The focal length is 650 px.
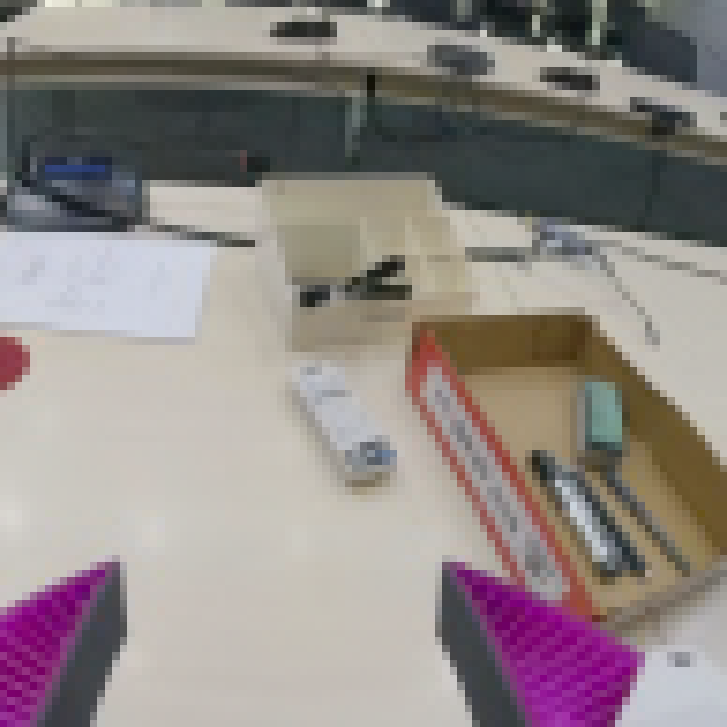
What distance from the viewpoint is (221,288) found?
2.461ft

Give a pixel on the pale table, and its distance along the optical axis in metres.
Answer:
(236, 543), 0.490 metres

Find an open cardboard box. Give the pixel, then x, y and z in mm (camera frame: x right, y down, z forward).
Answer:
[580,460], at (215, 96, 615)

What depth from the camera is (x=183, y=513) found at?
0.50 m

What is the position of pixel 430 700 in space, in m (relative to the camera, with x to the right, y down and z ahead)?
(0.052, 0.233, 0.410)

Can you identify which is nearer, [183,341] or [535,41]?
[183,341]

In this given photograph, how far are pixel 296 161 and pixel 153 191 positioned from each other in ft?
4.74

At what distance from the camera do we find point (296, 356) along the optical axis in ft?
2.23

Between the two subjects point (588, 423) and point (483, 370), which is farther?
point (483, 370)

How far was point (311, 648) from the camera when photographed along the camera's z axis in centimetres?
42.9

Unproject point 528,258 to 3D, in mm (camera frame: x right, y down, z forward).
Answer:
(246, -151, 938)

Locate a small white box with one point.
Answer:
[356, 251]

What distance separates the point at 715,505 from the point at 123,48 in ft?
5.92

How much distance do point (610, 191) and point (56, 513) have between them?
253.3 cm

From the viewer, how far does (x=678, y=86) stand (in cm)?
265.5

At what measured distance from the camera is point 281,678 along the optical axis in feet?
1.33

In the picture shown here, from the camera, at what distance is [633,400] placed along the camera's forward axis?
661 mm

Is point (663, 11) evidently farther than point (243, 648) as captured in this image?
Yes

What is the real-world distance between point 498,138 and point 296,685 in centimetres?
218.3

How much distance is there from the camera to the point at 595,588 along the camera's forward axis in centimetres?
50.1
